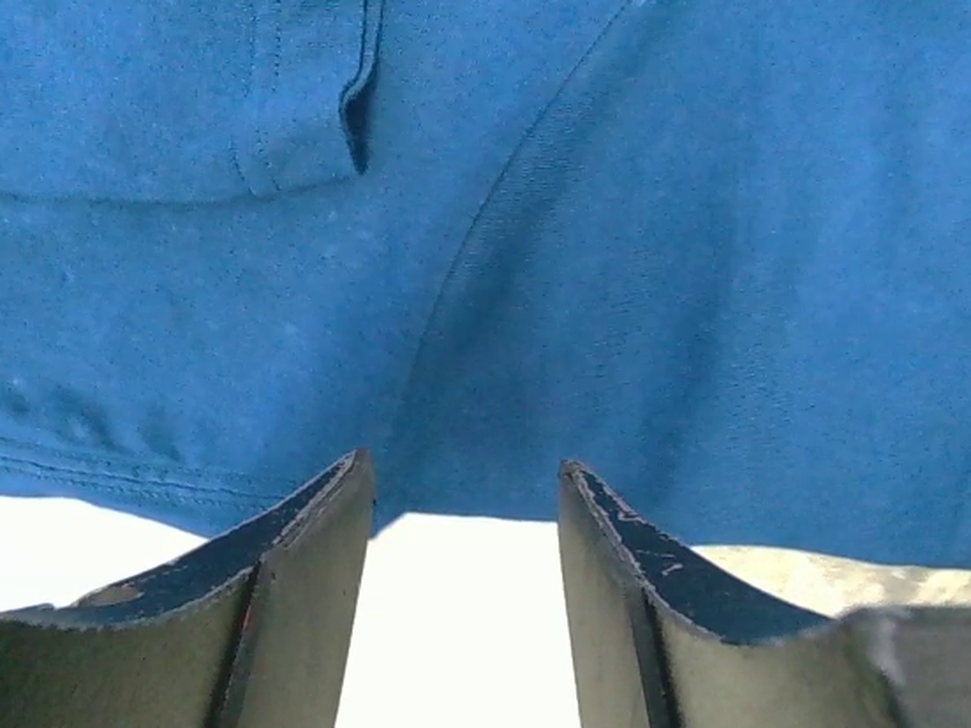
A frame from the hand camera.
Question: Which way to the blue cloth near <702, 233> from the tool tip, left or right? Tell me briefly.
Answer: It's right for the blue cloth near <702, 233>.

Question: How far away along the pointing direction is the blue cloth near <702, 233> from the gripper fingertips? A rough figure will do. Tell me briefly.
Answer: 6 cm in the pointing direction.

